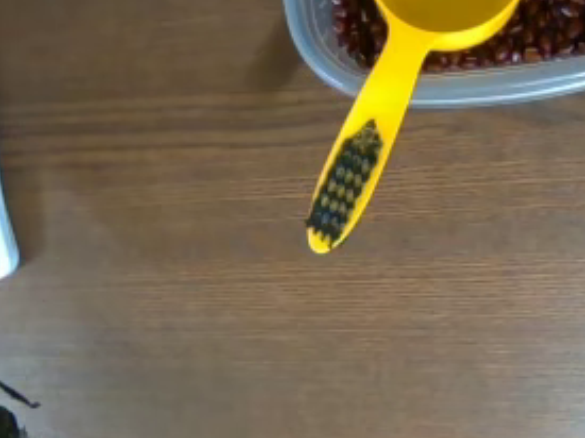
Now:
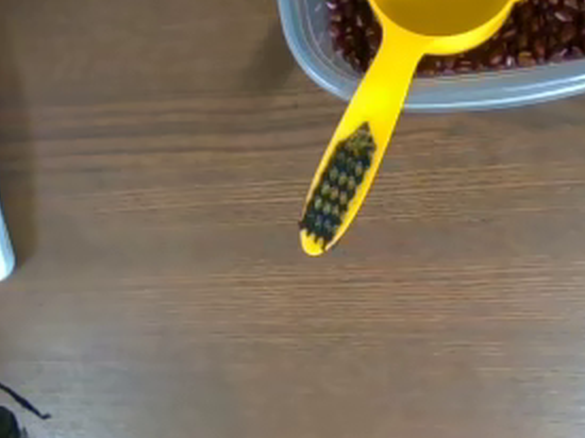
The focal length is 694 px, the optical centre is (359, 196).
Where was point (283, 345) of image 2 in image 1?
[288, 342]
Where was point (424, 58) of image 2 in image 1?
[430, 54]
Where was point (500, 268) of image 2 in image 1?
[506, 265]
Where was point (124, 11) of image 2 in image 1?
[128, 7]
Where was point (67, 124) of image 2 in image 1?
[71, 120]
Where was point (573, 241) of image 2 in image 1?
[578, 238]
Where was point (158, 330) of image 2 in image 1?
[162, 326]
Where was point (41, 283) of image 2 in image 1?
[44, 279]
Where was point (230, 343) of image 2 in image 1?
[235, 339]
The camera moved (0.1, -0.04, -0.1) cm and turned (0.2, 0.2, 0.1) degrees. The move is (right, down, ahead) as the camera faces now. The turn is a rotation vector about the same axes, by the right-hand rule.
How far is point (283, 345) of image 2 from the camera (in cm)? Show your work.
In image 1: (288, 342)
Lens distortion: small
Corrected for the turn = (288, 342) rotated by (-0.2, -0.2, -0.1) degrees = (286, 345)
Disparity in x = 286 − 283 = 3 px, too small to triangulate
Estimated depth ≈ 37.5 cm
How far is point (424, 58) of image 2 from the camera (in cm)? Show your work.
In image 1: (430, 54)
Lens distortion: small
Corrected for the turn = (430, 54) rotated by (-0.2, -0.2, -0.1) degrees = (427, 56)
Disparity in x = 427 − 424 = 3 px, too small to triangulate
Estimated depth ≈ 29.0 cm
